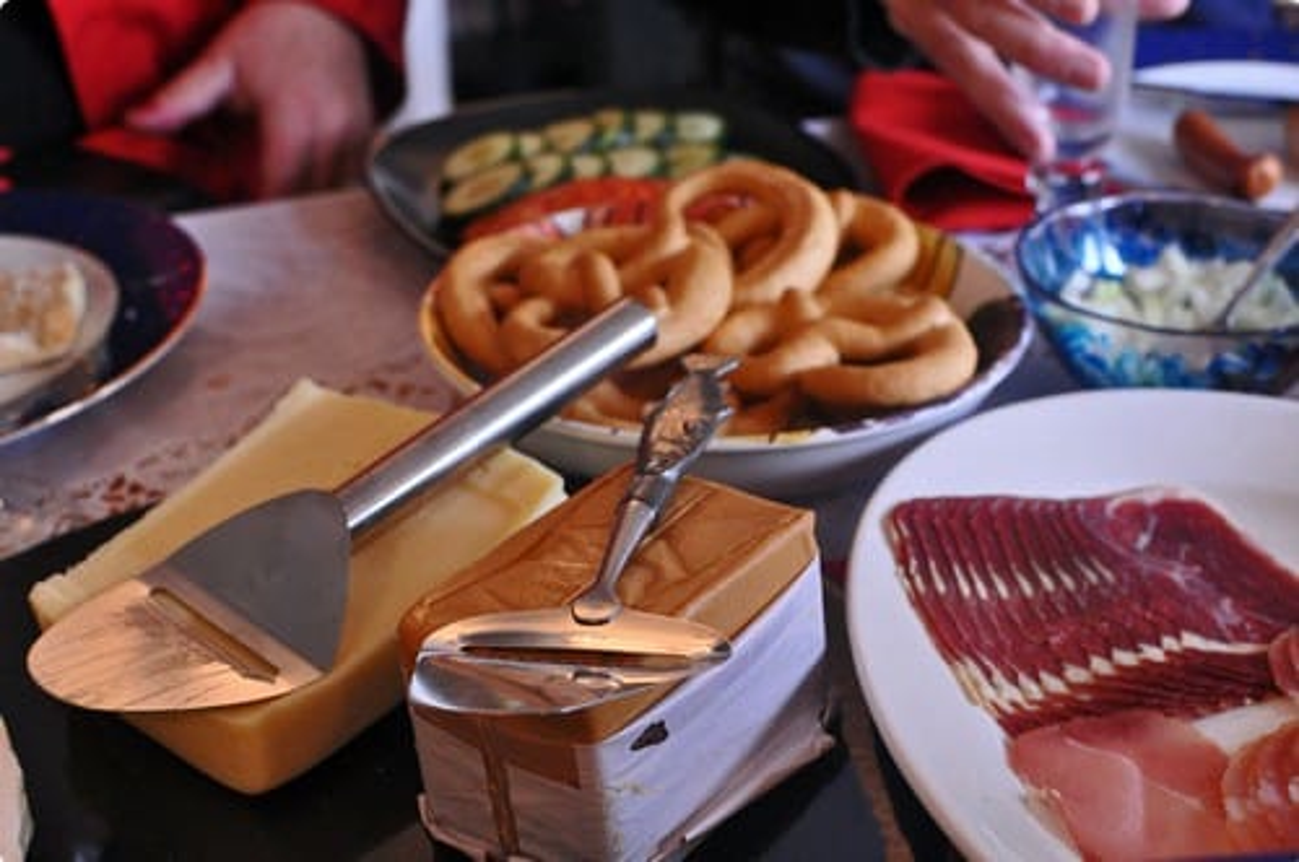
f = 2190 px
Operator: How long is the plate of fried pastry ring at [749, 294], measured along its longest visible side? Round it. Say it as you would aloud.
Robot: Twenty-four centimetres
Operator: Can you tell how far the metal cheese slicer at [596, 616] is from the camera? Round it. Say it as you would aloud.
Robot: Sixty-five centimetres
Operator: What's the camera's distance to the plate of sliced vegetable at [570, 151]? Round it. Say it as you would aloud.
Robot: One hundred thirteen centimetres
